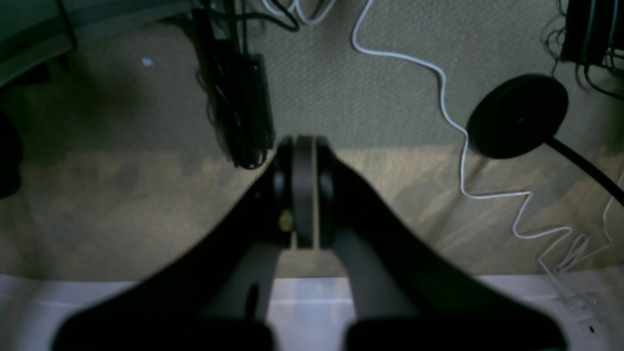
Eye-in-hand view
Q1. I want to know how far the surface at column 471, row 34 is from the camera. Measure in centimetres. Just the number.
A1. 54.6

Q2. Tell me whether the surface at column 392, row 126 is closer to the camera than the surface at column 316, row 69. (yes/no)
A2. No

Q3. I want to know how far the surface at column 25, row 183 is from the camera. Measure in centimetres. Just the number.
A3. 70.5

Q4. Say which is nearer to the lens: the surface at column 467, row 170 or the surface at column 521, row 244.
A4. surface at column 467, row 170

